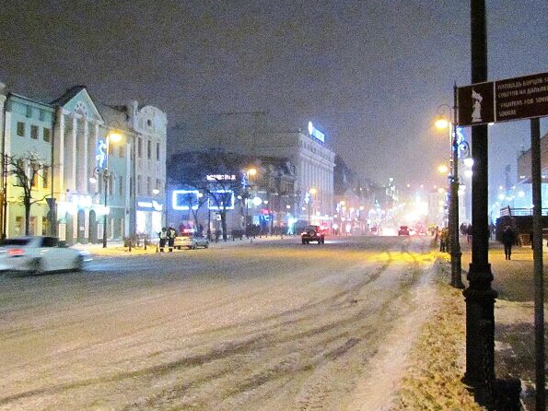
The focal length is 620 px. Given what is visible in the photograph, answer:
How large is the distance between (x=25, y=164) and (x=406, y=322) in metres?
39.1

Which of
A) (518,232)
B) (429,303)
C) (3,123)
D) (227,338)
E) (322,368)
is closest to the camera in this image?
(322,368)

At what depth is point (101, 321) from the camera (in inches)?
470

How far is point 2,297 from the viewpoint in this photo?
16175 millimetres

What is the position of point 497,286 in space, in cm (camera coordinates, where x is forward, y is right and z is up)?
(1743, 639, -230)

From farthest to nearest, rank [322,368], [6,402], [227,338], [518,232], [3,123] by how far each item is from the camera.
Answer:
[518,232] → [3,123] → [227,338] → [322,368] → [6,402]

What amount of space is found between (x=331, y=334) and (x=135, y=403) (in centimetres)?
474

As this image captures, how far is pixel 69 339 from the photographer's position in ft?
33.1

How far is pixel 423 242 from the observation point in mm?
58636

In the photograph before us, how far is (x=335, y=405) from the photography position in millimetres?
6388

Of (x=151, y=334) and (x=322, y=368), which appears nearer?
(x=322, y=368)

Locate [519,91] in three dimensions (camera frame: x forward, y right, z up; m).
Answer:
(5.65, 2.28, 1.05)

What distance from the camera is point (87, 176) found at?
172 ft

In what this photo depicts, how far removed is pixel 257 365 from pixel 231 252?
1291 inches

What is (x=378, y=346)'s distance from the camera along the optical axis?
371 inches

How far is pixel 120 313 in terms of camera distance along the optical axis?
42.4ft

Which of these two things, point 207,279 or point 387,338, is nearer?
point 387,338

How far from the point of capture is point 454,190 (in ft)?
61.7

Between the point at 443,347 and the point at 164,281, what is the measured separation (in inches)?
509

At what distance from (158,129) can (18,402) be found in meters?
61.7

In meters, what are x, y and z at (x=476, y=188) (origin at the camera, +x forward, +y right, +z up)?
(6.74, 2.23, 0.19)

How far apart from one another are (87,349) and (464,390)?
5.53m

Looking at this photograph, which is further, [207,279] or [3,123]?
[3,123]
